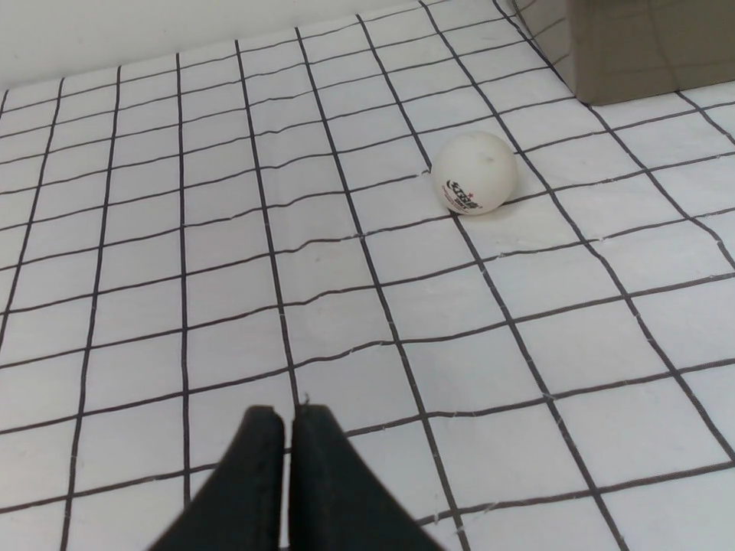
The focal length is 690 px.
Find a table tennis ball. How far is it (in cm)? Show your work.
Position in the image: (474, 167)
Opposite edges: (456, 137), (492, 209)
Apparent size = √((492 - 456)² + (209 - 137)²) = 80 px
True size ≈ 3.8 cm
Depth = focal length × true size / apparent size = 690 × 3.8 / 80 = 32.8 cm
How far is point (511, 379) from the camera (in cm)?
26.9
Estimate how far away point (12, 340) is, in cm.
33.7
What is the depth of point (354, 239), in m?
0.346
